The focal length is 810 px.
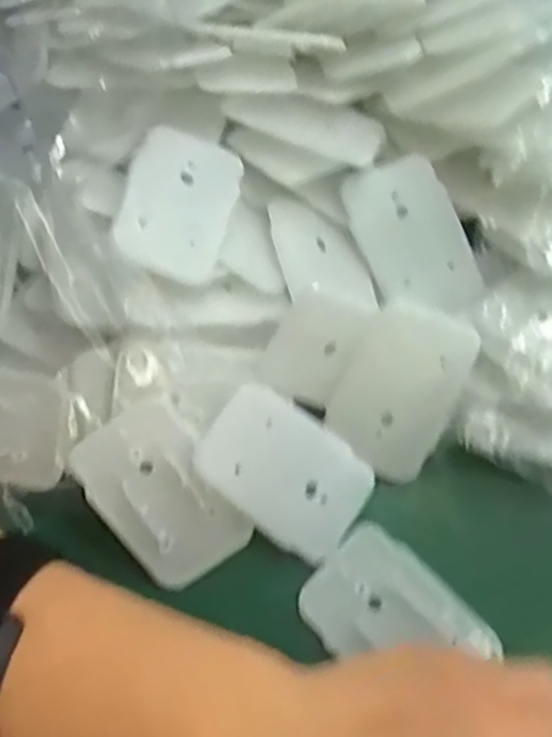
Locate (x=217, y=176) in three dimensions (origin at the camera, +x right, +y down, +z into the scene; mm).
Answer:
(-24, -79, 327)

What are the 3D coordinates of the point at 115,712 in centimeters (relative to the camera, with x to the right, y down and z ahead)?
(-4.8, 10.1, 24.7)

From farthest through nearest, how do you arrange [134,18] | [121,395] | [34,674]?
[134,18], [121,395], [34,674]

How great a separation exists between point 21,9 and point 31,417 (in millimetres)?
187

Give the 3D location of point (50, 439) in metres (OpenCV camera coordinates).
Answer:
(-0.086, 0.026, 0.304)

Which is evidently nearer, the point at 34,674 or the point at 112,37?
the point at 34,674

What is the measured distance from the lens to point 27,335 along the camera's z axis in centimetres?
31.6

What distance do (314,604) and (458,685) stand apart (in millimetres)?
66

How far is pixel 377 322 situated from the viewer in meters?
0.311

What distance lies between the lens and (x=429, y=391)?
314 mm

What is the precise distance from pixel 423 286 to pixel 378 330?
4.5cm

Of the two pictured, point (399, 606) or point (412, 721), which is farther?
point (399, 606)

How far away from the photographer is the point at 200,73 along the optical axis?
321 mm

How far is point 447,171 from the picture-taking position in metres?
0.356

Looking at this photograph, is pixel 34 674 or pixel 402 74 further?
pixel 402 74

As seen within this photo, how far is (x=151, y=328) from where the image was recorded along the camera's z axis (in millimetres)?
295

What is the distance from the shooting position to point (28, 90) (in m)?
0.340

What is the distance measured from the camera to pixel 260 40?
1.046ft

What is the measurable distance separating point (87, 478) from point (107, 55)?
0.177 metres

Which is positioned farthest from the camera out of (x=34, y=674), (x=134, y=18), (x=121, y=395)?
(x=134, y=18)

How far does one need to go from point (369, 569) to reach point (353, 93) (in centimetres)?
19.8

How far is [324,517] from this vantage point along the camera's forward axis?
1.043ft

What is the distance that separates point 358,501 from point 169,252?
12.1cm
